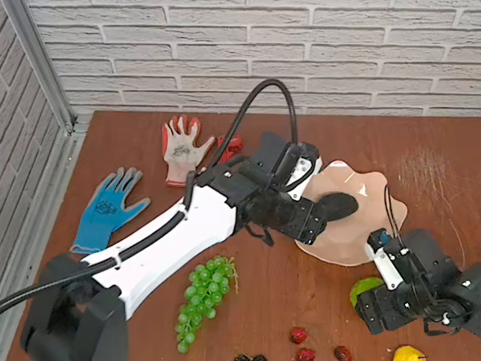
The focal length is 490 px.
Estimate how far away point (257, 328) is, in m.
0.899
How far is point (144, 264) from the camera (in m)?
0.495
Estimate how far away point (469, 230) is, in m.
1.052
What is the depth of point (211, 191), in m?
0.596
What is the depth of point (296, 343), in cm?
87.6
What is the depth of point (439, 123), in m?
1.267
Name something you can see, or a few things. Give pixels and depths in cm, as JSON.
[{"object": "red cherry pair", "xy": [298, 335], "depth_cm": 87.1}]
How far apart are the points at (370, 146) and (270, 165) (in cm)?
58.4
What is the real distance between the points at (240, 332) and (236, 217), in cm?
38.1
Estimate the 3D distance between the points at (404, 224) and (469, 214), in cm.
18.8
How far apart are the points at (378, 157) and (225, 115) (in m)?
0.406
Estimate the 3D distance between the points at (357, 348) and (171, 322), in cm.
34.2
